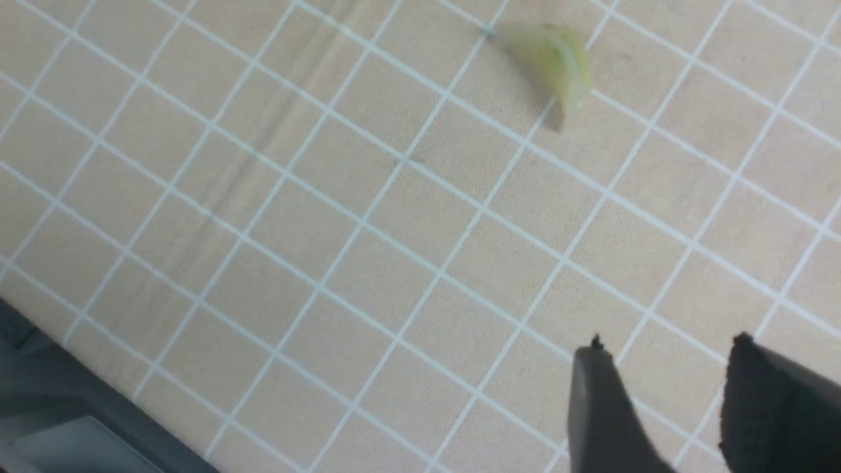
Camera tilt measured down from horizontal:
82 deg
